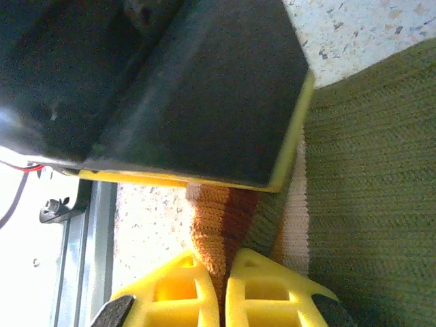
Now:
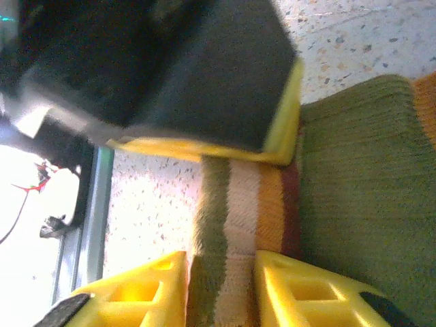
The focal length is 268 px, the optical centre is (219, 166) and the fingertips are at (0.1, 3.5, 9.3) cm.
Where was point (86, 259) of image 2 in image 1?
[94, 248]
